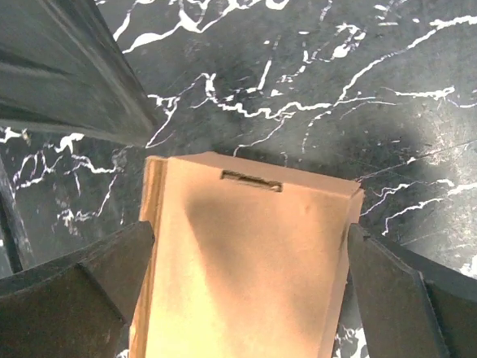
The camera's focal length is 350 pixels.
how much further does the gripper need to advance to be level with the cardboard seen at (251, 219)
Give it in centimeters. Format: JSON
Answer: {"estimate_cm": 1.1}
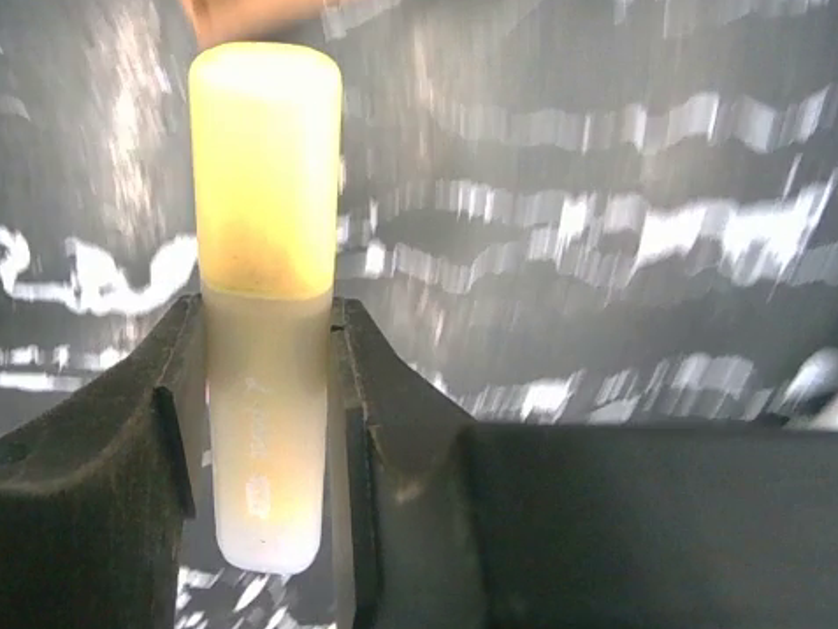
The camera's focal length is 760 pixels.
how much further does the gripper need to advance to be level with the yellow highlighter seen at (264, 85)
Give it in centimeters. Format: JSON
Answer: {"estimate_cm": 1.0}
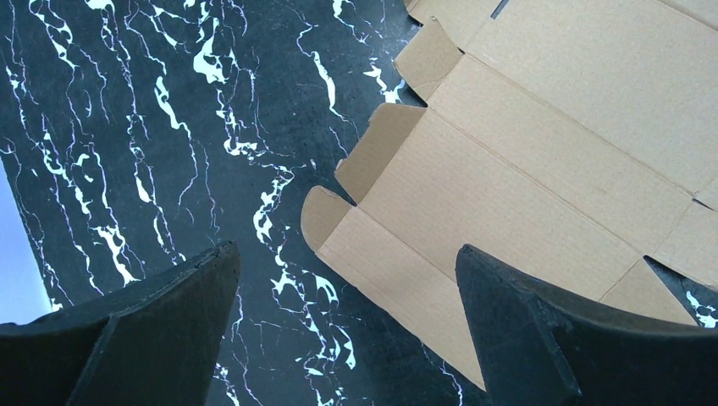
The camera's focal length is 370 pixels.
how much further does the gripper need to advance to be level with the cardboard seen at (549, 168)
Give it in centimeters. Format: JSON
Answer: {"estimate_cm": 10.0}
